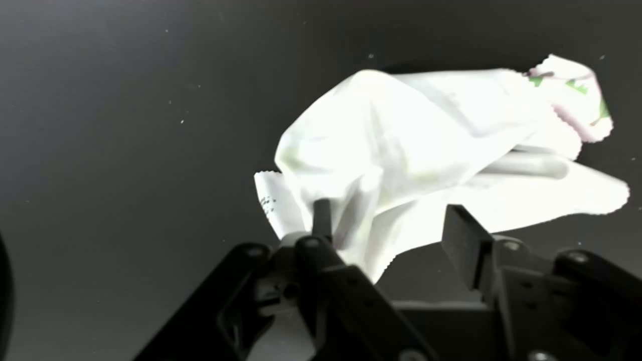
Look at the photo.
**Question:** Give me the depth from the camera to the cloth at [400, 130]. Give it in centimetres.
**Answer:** 18.0 cm

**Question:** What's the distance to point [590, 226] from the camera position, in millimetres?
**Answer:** 213 mm

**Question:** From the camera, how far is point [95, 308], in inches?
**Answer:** 14.5 in

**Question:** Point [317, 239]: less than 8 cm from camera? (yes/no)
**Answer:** no

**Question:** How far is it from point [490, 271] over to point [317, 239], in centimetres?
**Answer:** 5.6 cm

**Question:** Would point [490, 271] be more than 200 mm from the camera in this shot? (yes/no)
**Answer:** no

